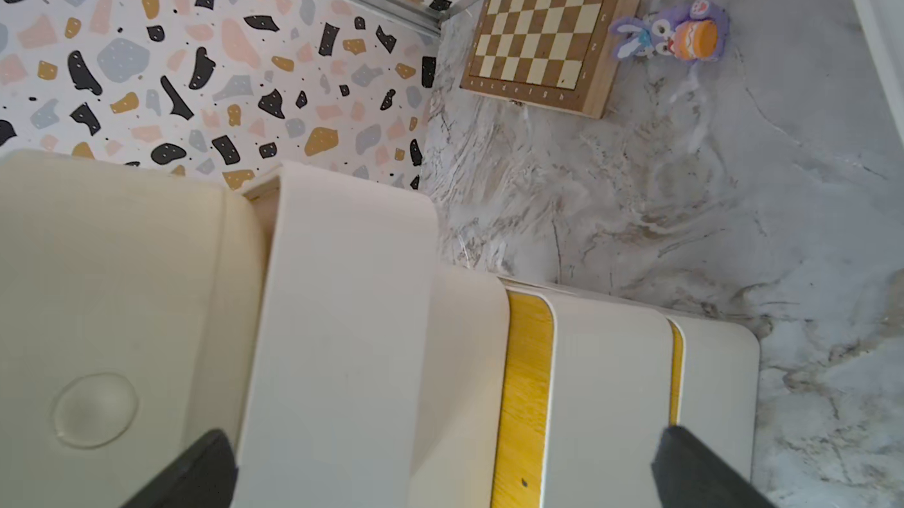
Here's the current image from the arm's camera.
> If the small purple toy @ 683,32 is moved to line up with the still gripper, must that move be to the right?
no
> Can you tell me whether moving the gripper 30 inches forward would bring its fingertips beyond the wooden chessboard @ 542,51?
yes
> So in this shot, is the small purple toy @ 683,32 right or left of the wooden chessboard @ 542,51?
right
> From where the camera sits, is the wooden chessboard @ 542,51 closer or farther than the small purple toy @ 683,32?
farther
